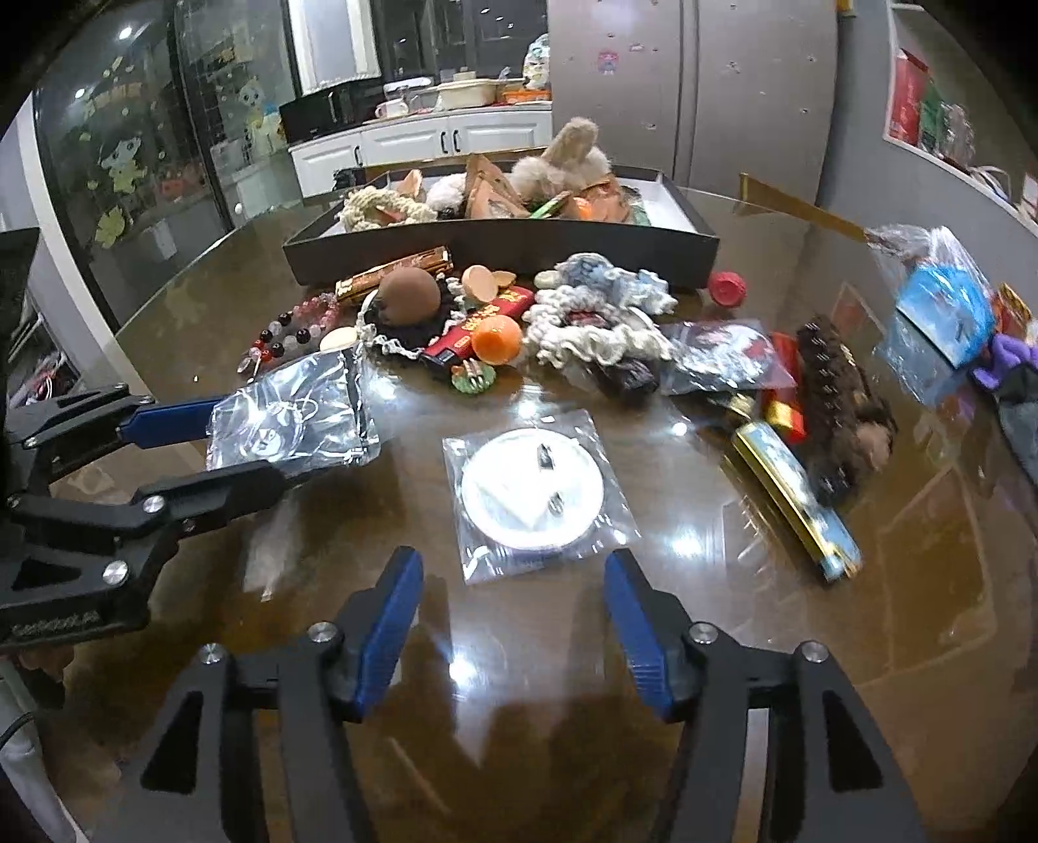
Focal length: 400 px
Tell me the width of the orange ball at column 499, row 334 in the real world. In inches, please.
Around 0.9 in across.

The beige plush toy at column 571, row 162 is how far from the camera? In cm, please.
Around 29.1 cm.

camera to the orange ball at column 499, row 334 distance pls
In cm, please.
The orange ball at column 499, row 334 sits about 17.8 cm away.

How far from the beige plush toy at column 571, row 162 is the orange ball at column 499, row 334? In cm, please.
It's about 24.2 cm.

